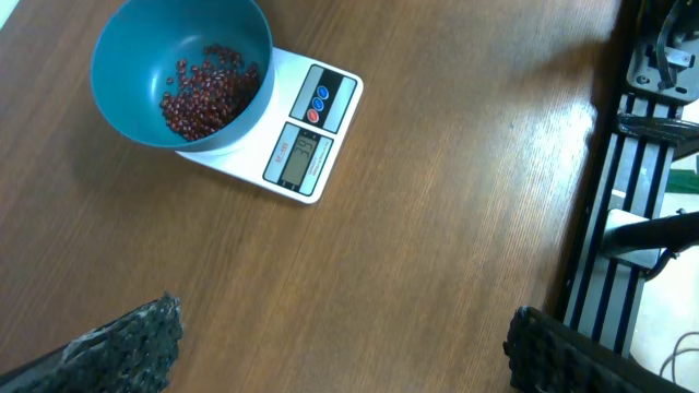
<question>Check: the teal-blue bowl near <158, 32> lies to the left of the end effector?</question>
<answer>Yes.</answer>
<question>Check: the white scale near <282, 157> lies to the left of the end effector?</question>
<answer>Yes.</answer>
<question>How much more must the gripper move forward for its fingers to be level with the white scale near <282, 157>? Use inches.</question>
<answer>11.2 in.</answer>
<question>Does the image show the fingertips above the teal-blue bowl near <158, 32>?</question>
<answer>No.</answer>
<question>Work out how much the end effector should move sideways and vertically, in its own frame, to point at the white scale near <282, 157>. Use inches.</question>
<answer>Left: 2.8 in; down: 2.2 in.</answer>
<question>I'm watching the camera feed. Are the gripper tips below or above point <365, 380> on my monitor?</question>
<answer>Above.</answer>
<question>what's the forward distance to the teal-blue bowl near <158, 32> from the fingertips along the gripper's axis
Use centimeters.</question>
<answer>32.7 cm.</answer>
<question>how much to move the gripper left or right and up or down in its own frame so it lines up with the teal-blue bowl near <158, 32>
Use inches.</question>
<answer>Left: 7.7 in; up: 2.6 in.</answer>
